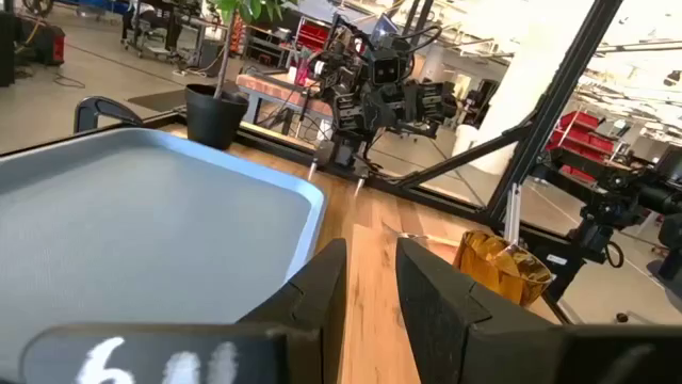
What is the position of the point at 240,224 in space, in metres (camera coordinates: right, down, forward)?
(-0.135, 0.039, 0.450)

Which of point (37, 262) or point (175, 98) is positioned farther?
point (175, 98)

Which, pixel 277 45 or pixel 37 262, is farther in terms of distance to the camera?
pixel 277 45

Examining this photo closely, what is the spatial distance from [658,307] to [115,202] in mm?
4241

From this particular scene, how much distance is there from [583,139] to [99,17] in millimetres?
7036

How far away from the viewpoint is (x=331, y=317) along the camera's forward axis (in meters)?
0.066

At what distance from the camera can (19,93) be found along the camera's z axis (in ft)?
9.048

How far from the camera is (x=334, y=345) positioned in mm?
73

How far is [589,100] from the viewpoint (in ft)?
13.785

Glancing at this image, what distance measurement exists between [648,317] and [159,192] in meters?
3.826

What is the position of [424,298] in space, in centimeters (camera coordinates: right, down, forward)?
(1.9, 2.4, 7.9)

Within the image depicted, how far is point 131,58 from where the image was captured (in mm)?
4923

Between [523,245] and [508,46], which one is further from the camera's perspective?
[508,46]

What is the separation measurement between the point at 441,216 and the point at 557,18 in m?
3.750

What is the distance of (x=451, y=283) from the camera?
0.247 ft

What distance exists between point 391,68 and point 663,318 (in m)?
3.763

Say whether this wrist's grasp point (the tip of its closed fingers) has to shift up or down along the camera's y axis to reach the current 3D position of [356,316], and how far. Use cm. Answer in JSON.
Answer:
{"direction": "down", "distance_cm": 10.9}

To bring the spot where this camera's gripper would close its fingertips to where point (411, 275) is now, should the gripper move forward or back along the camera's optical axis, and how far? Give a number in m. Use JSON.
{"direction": "back", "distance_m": 0.022}

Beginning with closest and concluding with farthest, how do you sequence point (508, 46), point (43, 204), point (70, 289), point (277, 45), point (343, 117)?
point (70, 289)
point (43, 204)
point (343, 117)
point (277, 45)
point (508, 46)

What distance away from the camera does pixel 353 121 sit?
595 mm

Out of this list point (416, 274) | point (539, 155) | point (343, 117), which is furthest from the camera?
point (539, 155)

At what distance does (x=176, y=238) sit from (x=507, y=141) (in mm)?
647

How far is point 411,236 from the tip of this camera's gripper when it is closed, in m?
0.502

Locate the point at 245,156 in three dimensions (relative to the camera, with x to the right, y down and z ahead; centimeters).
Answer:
(-19.7, -7.8, 69.5)

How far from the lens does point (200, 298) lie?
1.032 feet

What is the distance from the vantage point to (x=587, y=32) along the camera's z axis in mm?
616

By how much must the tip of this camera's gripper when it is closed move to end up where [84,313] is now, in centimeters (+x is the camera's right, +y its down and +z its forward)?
(-20.9, 7.2, 15.3)
